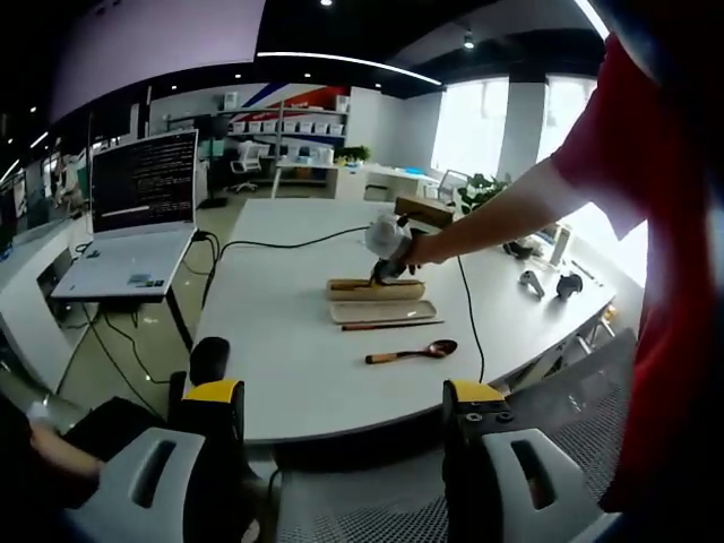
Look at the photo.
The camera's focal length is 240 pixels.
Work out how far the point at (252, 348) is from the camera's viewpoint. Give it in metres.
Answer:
~0.38 m.
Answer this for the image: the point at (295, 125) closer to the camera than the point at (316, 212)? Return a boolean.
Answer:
False
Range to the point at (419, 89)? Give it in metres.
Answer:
~4.69 m.
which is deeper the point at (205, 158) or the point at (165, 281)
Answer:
The point at (205, 158).
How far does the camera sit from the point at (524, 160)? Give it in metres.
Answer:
~2.43 m.
